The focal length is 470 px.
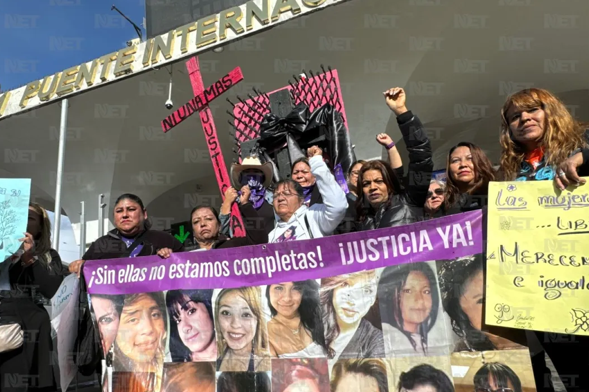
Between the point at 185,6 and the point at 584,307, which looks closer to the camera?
the point at 584,307

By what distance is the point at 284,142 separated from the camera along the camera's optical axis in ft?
17.0

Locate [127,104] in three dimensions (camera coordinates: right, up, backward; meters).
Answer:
(-3.31, 1.81, -9.24)

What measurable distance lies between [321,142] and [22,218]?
3030mm

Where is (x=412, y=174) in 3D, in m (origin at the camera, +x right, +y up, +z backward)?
(0.64, 0.12, -2.59)

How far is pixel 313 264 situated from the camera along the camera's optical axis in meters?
2.46

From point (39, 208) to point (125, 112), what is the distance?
7078 millimetres

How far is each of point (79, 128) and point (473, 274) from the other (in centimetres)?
966

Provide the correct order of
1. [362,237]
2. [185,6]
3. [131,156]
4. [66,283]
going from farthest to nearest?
[131,156] > [185,6] > [66,283] > [362,237]

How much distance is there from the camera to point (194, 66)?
6.92 m

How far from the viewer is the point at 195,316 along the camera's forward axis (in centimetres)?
265

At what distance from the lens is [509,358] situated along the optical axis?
2039 mm

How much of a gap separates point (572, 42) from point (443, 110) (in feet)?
7.14

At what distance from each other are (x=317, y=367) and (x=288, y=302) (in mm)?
345

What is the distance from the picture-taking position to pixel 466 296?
2156 mm

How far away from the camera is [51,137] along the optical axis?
10.3m

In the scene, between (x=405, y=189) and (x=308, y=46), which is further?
(x=308, y=46)

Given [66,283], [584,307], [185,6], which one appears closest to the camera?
[584,307]

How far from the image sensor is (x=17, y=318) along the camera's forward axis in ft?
8.47

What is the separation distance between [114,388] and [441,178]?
314cm

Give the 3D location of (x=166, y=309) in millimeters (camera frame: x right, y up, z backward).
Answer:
(-753, -666, -2735)

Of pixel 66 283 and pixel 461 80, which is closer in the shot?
pixel 66 283

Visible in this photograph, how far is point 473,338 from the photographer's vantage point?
82.6 inches
